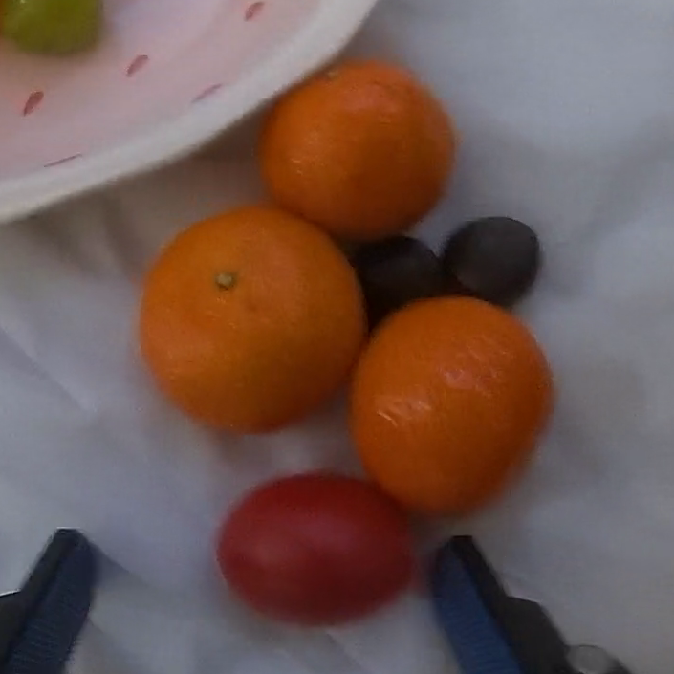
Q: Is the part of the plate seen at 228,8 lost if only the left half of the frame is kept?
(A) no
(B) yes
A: (A) no
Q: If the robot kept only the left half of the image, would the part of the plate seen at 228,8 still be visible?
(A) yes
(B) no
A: (A) yes
